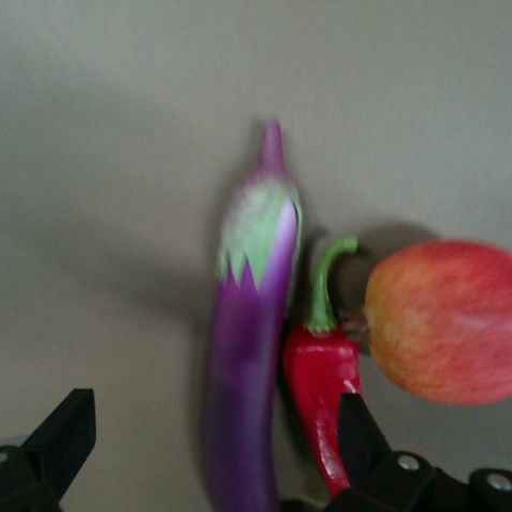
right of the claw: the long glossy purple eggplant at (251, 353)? Yes.
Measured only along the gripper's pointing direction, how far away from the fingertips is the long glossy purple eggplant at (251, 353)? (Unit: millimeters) ~42 mm.
